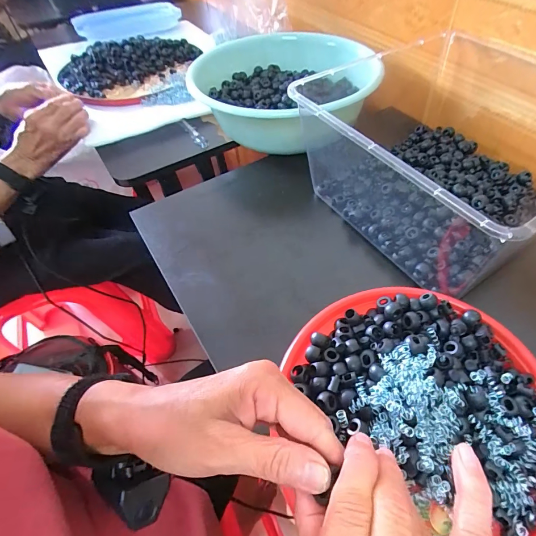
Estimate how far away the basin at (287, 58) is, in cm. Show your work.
Endpoints: (186, 78), (382, 78)
Real span ≈ 32.8 cm
Apparent span = 382 − 186 = 196 px
Focal length ≈ 330 px
Distance = focal length × real span / apparent span = 330 × 32.8 / 196 = 55.2 cm
